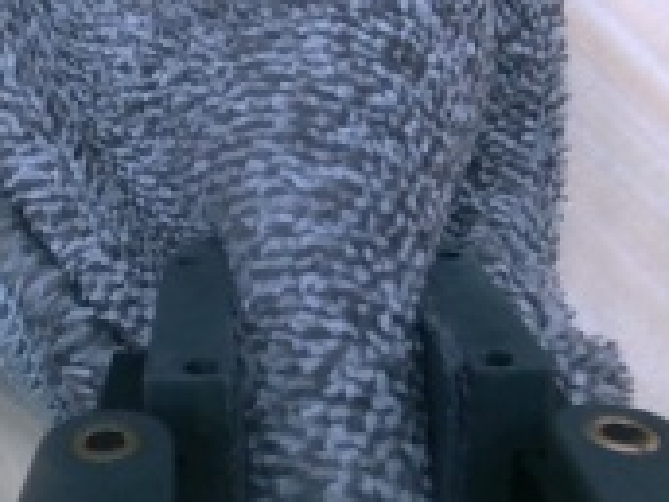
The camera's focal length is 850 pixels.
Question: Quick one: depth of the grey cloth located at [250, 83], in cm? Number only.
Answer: 10

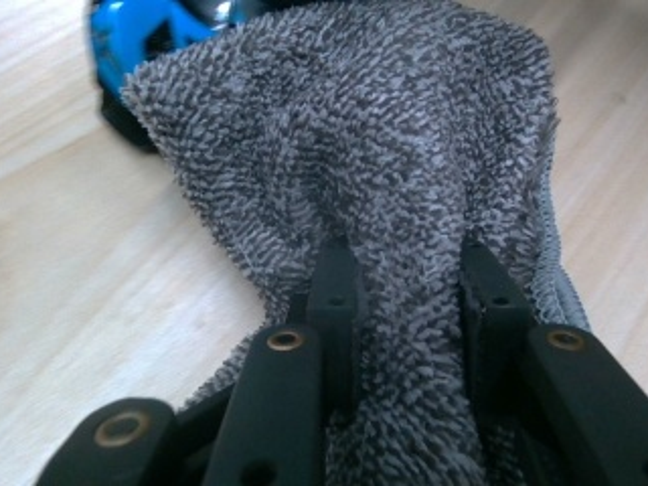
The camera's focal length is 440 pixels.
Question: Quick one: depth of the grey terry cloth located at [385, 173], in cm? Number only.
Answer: 9

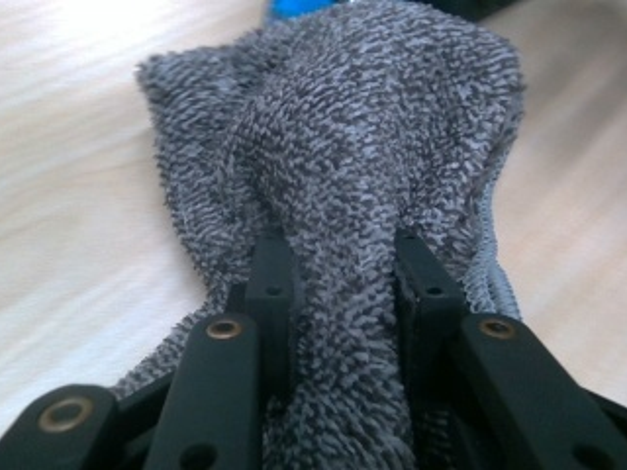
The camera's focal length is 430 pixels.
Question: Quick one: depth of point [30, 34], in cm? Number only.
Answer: 13

